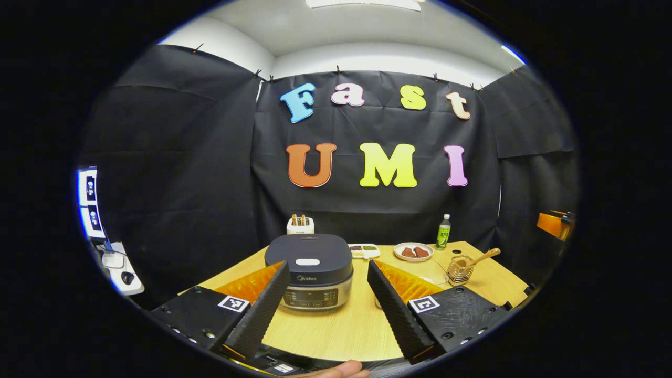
**What's the camera depth reading for the spot at x=444, y=132?**
79.7 cm

**Estimate how far from the lens the spot at x=261, y=246 is.**
96.4 cm

**How far off is the spot at x=367, y=305 from whoever took this picture?**
32.8 cm

